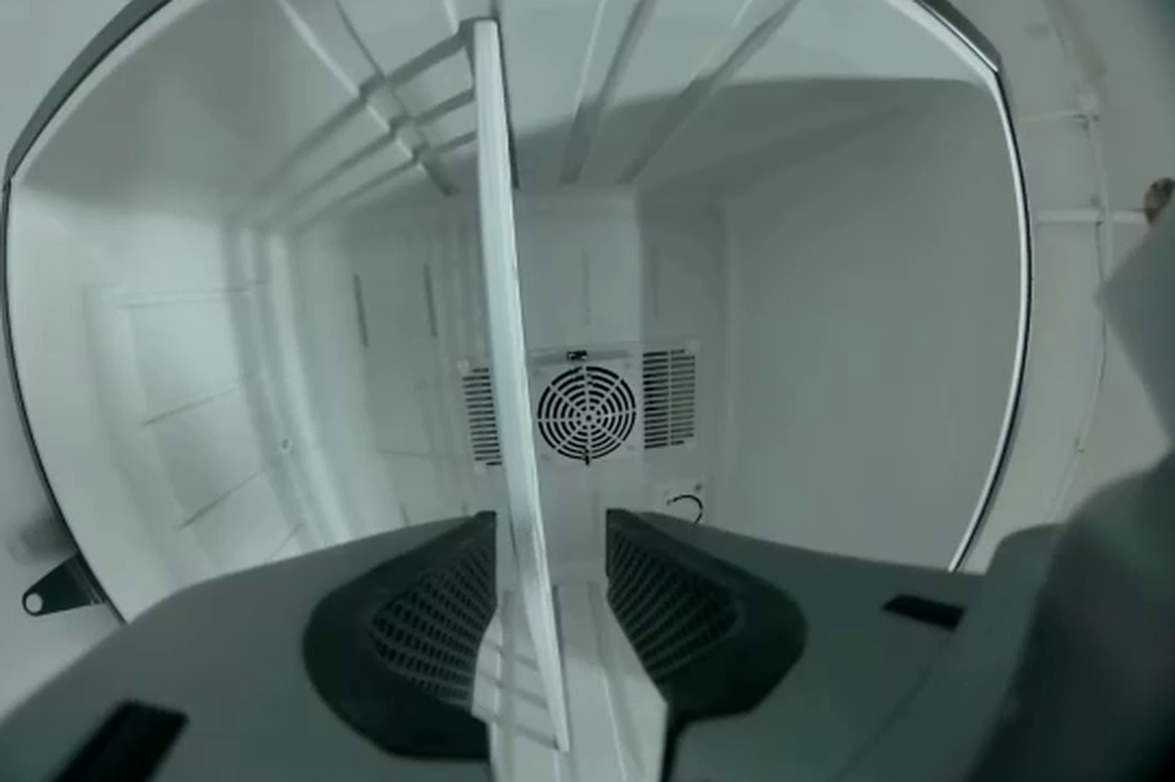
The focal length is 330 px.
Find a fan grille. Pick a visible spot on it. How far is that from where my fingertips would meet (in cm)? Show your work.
Where the fingertips would meet: pixel (573, 502), depth: about 11.0 cm
Fan grille: pixel (587, 409), depth: about 25.9 cm
Ahead = object depth - fingertip depth = 25.9 - 11.0 = 14.9 cm
Right of the fingertips: about 2.1 cm
Down from the fingertips: about -0.7 cm
Straight-line distance = sqrt(ahead^2 + right^2 + down^2) = sqrt(14.9^2 + 2.1^2 + (-0.7)^2) = 15.1 cm
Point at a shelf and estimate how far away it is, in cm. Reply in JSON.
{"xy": [498, 335], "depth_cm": 7.7}
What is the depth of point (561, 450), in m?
0.268
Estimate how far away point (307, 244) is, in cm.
22.3
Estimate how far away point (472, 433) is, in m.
0.268
